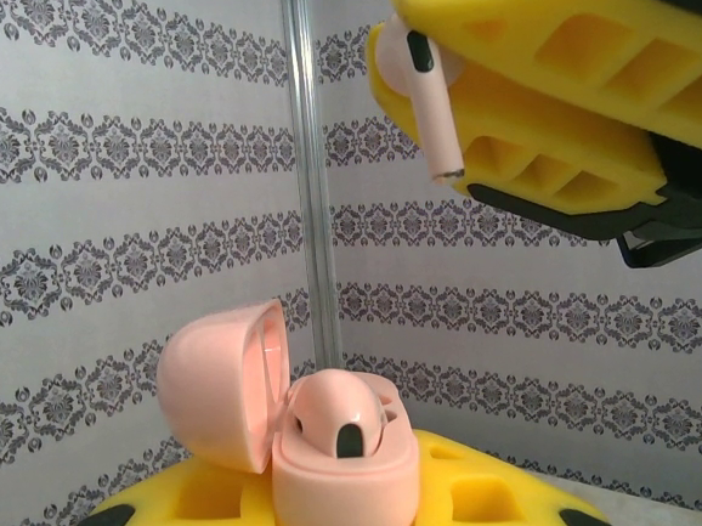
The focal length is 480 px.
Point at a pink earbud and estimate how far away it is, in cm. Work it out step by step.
Pixel: (418, 71)
Opposite edges: (394, 15), (460, 146)
Span in pixels = sqrt((460 - 394)^2 + (146 - 15)^2) = 147 px
Real span ≈ 2.4 cm
Distance from the camera = focal length * real span / span in pixels = 480 * 2.4 / 147 = 7.8 cm
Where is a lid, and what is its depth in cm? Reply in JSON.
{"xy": [224, 368], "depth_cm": 6.2}
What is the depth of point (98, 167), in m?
0.530
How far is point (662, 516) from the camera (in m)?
0.550
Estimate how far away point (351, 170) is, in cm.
78.8
